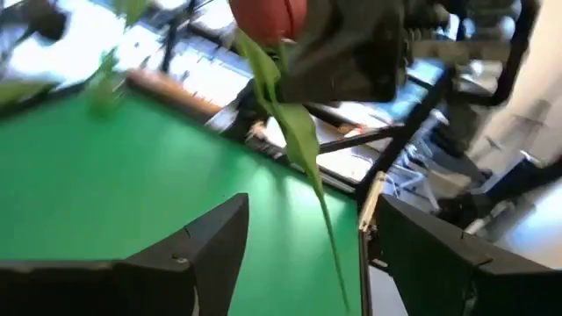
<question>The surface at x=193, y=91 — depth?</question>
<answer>0.893 m</answer>
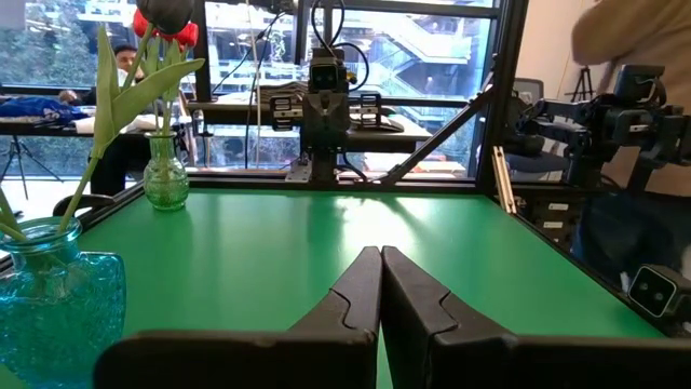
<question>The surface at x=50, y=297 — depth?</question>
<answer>0.239 m</answer>
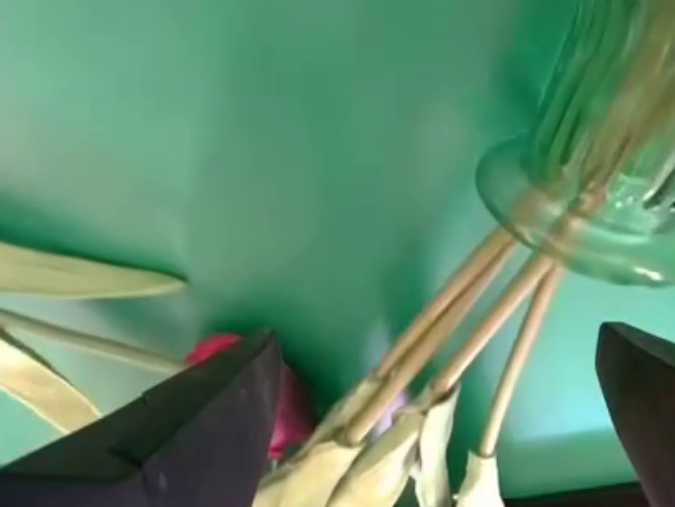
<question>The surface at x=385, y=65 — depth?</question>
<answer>0.128 m</answer>
